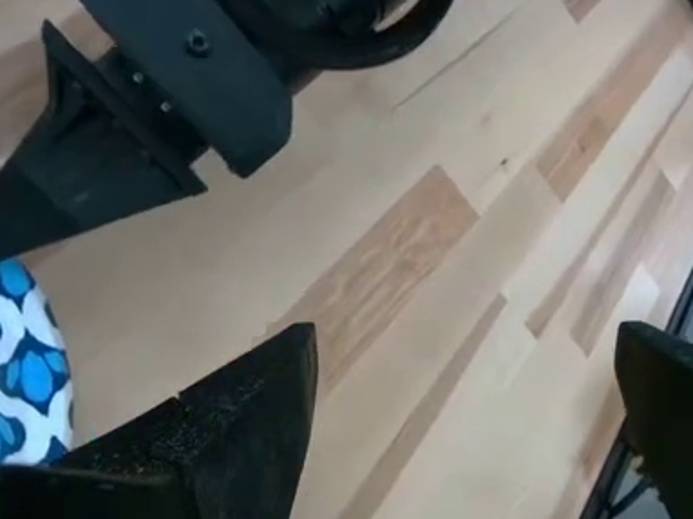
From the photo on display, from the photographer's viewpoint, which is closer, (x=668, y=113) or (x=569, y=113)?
(x=569, y=113)

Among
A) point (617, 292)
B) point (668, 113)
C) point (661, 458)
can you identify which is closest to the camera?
point (661, 458)

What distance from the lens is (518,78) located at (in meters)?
0.430

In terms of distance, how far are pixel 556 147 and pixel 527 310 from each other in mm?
137

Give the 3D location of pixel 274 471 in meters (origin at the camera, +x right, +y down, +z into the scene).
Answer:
(-0.010, 0.030, 0.084)

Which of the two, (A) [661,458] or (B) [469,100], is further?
(B) [469,100]

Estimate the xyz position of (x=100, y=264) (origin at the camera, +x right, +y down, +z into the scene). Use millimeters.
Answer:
(-104, 2, 265)

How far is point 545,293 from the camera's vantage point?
39.8cm

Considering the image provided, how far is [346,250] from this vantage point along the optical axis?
32.6cm

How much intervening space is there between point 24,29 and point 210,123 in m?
0.171

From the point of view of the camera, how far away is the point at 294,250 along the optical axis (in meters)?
0.310

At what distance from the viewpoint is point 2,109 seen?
25.9 centimetres

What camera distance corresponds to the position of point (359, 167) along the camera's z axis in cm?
34.2

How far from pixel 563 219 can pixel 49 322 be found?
33.8cm

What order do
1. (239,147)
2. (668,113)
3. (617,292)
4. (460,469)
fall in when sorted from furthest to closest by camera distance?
(668,113) > (617,292) > (460,469) > (239,147)

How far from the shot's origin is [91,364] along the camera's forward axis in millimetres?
255

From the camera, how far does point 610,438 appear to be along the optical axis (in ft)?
1.320

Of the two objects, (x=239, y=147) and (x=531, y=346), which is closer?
(x=239, y=147)

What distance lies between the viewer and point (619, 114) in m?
0.491

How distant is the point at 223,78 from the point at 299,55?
0.083 ft

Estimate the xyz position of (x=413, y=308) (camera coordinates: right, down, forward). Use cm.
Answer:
(4.0, 2.8, 34.0)

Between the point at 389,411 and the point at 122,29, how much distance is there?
0.767 feet

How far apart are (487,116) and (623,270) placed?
0.170m
